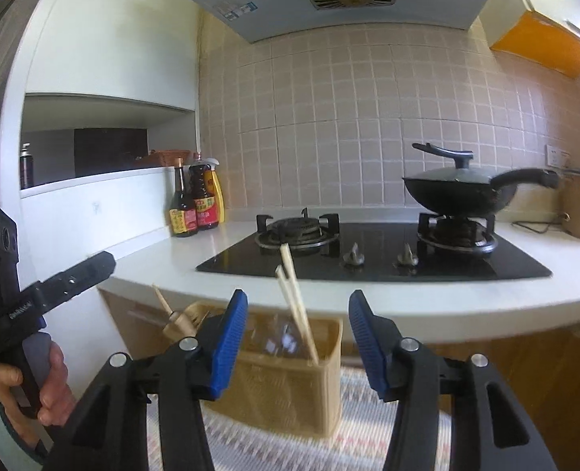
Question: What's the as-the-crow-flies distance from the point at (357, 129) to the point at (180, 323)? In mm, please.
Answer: roughly 793 mm

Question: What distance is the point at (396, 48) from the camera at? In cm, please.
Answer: roughly 64.3 cm

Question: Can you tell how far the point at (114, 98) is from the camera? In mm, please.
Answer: roughly 554 mm

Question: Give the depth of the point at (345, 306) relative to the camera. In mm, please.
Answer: roughly 324 mm

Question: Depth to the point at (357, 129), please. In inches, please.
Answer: roughly 30.9 in

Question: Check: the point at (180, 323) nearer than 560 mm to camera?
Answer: yes

